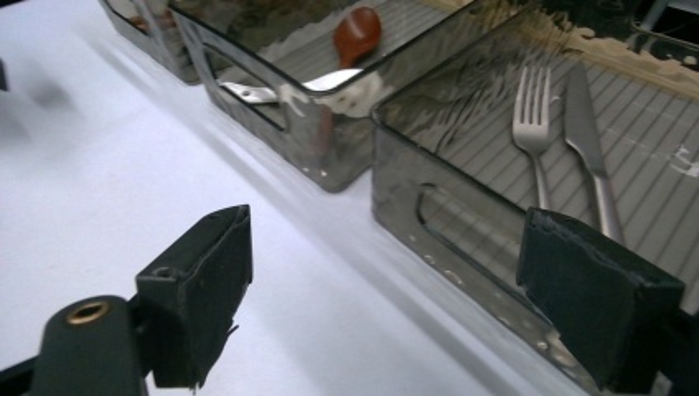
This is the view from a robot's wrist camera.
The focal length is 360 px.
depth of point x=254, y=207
about 224 mm
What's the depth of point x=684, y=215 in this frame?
about 206 mm
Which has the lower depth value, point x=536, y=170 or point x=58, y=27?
point x=536, y=170
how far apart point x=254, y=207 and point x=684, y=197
about 261 mm
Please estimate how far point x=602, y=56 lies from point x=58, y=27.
about 532 mm
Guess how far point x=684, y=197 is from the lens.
about 213 mm
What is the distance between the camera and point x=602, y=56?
about 288 mm
